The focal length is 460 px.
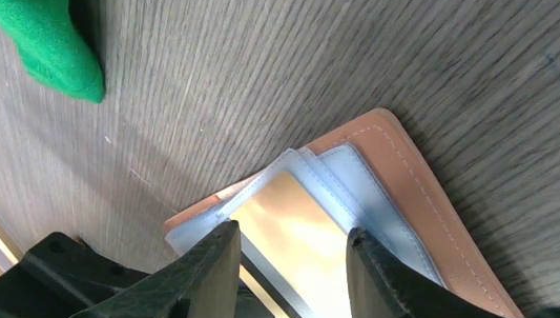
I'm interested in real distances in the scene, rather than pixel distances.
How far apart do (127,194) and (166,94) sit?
103mm

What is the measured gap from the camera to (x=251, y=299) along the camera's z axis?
0.621 ft

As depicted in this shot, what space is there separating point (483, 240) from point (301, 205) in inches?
2.17

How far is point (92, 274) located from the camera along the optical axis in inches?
8.16

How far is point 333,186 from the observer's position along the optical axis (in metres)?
0.133

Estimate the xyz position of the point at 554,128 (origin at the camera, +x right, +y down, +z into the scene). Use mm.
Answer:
(57, -6, 92)

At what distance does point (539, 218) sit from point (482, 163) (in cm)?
1.9

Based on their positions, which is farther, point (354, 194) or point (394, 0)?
point (354, 194)

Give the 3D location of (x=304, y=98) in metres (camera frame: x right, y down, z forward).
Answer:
(0.007, -0.017, 0.132)

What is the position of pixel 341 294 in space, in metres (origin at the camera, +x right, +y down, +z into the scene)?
(0.022, 0.048, 0.157)

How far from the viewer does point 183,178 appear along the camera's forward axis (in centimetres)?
20.5

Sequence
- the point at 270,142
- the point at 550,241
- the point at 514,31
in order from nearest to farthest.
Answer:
the point at 514,31, the point at 550,241, the point at 270,142

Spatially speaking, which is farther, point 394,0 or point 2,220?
point 2,220

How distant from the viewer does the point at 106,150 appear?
0.239m

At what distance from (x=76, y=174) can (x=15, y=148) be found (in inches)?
3.33

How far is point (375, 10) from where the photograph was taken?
10.3 centimetres

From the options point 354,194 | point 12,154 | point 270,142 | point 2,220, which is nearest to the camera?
point 354,194

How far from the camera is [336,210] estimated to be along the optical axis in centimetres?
13.7

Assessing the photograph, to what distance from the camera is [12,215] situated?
1.607 feet

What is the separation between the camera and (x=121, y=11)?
0.533ft

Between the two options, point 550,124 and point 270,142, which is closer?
point 550,124

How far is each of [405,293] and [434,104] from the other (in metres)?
0.046

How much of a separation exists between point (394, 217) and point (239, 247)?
50 mm
